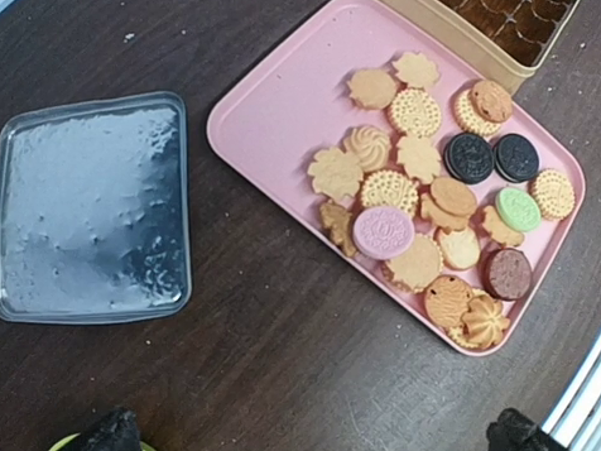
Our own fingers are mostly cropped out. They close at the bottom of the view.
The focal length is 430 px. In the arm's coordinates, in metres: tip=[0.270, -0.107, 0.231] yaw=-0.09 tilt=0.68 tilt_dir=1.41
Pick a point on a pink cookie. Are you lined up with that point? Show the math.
Pink cookie: pixel (384, 228)
Spot straight below the gripper: (297, 364)
Gap right in the image ≈ 0.062 m
Gap up in the image ≈ 0.100 m
Image right, in the arm's axes = (cos(yaw), sin(yaw)) = (cos(-0.09), sin(-0.09)) = (0.996, -0.090)
Image up, in the arm's axes = (-sin(yaw), cos(yaw)) = (0.090, 0.996)
Move = gap right · image right + gap up · image up = 0.062 · (0.996, -0.090) + 0.100 · (0.090, 0.996) = (0.071, 0.094) m
Goal = tip + move = (0.270, -0.107) + (0.071, 0.094) = (0.341, -0.013) m
Distance to move = √(0.071² + 0.094²) = 0.118 m
Lined up (within 0.02 m)? 0.118 ≥ 0.02, so no
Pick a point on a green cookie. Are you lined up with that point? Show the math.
Green cookie: pixel (517, 206)
Spot straight below the gripper: (297, 364)
Gap right in the image ≈ 0.185 m
Gap up in the image ≈ 0.124 m
Image right, in the arm's axes = (cos(yaw), sin(yaw)) = (cos(-0.09), sin(-0.09)) = (0.996, -0.090)
Image up, in the arm's axes = (-sin(yaw), cos(yaw)) = (0.090, 0.996)
Move = gap right · image right + gap up · image up = 0.185 · (0.996, -0.090) + 0.124 · (0.090, 0.996) = (0.195, 0.107) m
Goal = tip + move = (0.270, -0.107) + (0.195, 0.107) = (0.465, 0.000) m
Distance to move = √(0.195² + 0.107²) = 0.222 m
Lined up (within 0.02 m)? 0.222 ≥ 0.02, so no
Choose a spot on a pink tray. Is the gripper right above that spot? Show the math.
Pink tray: pixel (289, 110)
Spot straight below the gripper: (297, 364)
Gap right in the image ≈ -0.009 m
Gap up in the image ≈ 0.206 m
Image right, in the arm's axes = (cos(yaw), sin(yaw)) = (cos(-0.09), sin(-0.09)) = (0.996, -0.090)
Image up, in the arm's axes = (-sin(yaw), cos(yaw)) = (0.090, 0.996)
Move = gap right · image right + gap up · image up = -0.009 · (0.996, -0.090) + 0.206 · (0.090, 0.996) = (0.010, 0.206) m
Goal = tip + move = (0.270, -0.107) + (0.010, 0.206) = (0.280, 0.099) m
Distance to move = √(0.010² + 0.206²) = 0.206 m
Lined up (within 0.02 m)? 0.206 ≥ 0.02, so no
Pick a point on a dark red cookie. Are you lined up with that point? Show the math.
Dark red cookie: pixel (508, 269)
Spot straight below the gripper: (297, 364)
Gap right in the image ≈ 0.169 m
Gap up in the image ≈ 0.070 m
Image right, in the arm's axes = (cos(yaw), sin(yaw)) = (cos(-0.09), sin(-0.09)) = (0.996, -0.090)
Image up, in the arm's axes = (-sin(yaw), cos(yaw)) = (0.090, 0.996)
Move = gap right · image right + gap up · image up = 0.169 · (0.996, -0.090) + 0.070 · (0.090, 0.996) = (0.175, 0.055) m
Goal = tip + move = (0.270, -0.107) + (0.175, 0.055) = (0.445, -0.052) m
Distance to move = √(0.175² + 0.055²) = 0.183 m
Lined up (within 0.02 m)? 0.183 ≥ 0.02, so no
